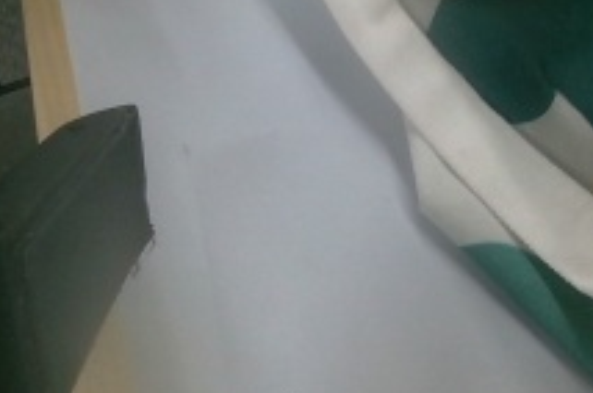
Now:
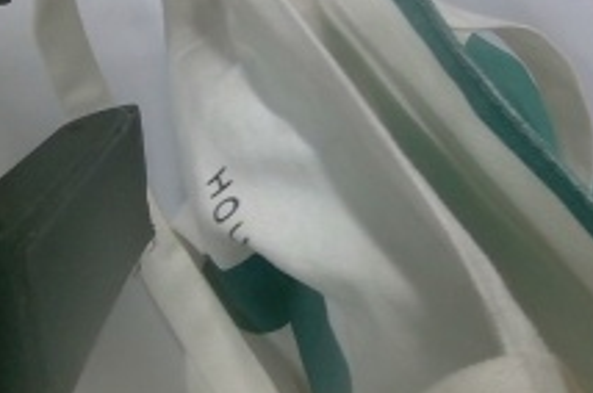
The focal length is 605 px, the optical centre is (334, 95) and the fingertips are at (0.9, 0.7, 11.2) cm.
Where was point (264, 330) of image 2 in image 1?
[520, 121]
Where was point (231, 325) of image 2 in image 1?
[480, 103]
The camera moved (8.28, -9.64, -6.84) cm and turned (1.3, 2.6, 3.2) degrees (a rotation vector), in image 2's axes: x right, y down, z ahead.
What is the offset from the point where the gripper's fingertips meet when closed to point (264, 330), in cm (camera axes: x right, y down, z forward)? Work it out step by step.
In image 1: (520, 121)
Lens distortion: small
With the camera's turn undone = (520, 121) rotated by (-1.3, -2.6, -3.2) degrees = (492, 125)
Disparity in x = 492 - 264 = 228 px
Pixels from centre = 492 - 334 = 158 px
Depth = (focal length * move right - pixels from centre * move ahead) / disparity = (605 * 8.28 - 158 * (-6.84)) / 228 = (5009.4 - (-1080.72)) / 228 = 6090.12 / 228 = 26.7 cm
Right of the camera = (x - centre x) * depth / focal length = (264 - 334) * 26.7 / 605 = -3.1 cm
Down from the camera = (y - centre y) * depth / focal length = (330 - 95) * 26.7 / 605 = 10.4 cm
From the fingertips = (right, down, depth) - fingertips = (-3.1, 10.4, 26.7) - (0.9, 0.7, 11.2) = (-4.0, 9.7, 15.5) cm
Between the fingers? no
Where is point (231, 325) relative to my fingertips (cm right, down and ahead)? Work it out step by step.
In image 1: (480, 103)
Lens distortion: small
With the camera's turn undone = (480, 103) rotated by (-1.3, -2.6, -3.2) degrees = (452, 109)
Disparity in x = 452 - 231 = 221 px
Pixels from centre = 452 - 334 = 118 px
Depth = (focal length * move right - pixels from centre * move ahead) / disparity = (605 * 8.28 - 118 * (-6.84)) / 221 = (5009.4 - (-807.12)) / 221 = 5816.52 / 221 = 26.3 cm
Right of the camera = (x - centre x) * depth / focal length = (231 - 334) * 26.3 / 605 = -4.5 cm
Down from the camera = (y - centre y) * depth / focal length = (325 - 95) * 26.3 / 605 = 10.0 cm
From the fingertips = (right, down, depth) - fingertips = (-4.5, 10.0, 26.3) - (0.9, 0.7, 11.2) = (-5.4, 9.3, 15.1) cm
Between the fingers? no
